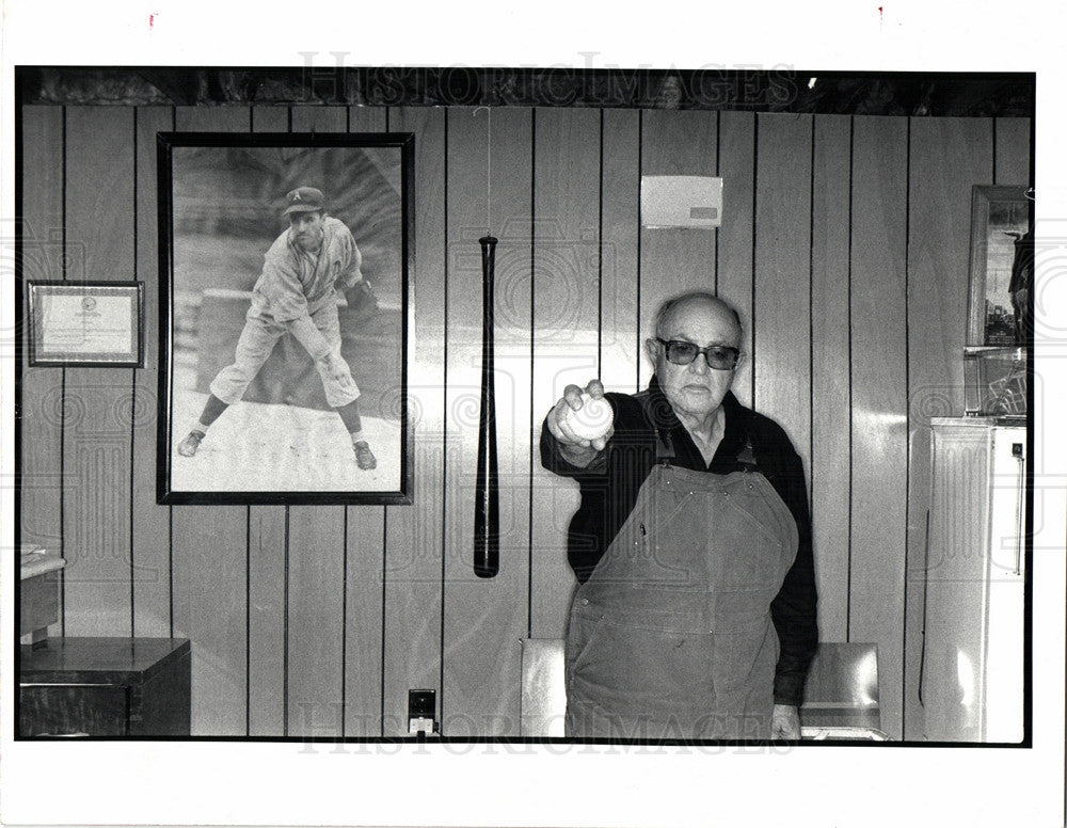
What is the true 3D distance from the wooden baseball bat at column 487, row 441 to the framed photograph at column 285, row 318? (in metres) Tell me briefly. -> Around 0.55 meters, point to point.
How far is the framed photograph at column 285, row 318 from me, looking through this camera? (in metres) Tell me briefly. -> The depth is 3.32 meters.
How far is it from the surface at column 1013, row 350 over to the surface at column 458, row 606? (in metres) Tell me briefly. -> Around 1.42 meters.
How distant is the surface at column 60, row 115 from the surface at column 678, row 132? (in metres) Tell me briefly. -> roughly 1.42 meters
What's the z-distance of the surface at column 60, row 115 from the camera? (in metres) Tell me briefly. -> It's about 3.23 meters away.
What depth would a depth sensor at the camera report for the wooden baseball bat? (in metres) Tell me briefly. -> Estimated at 3.30 meters.
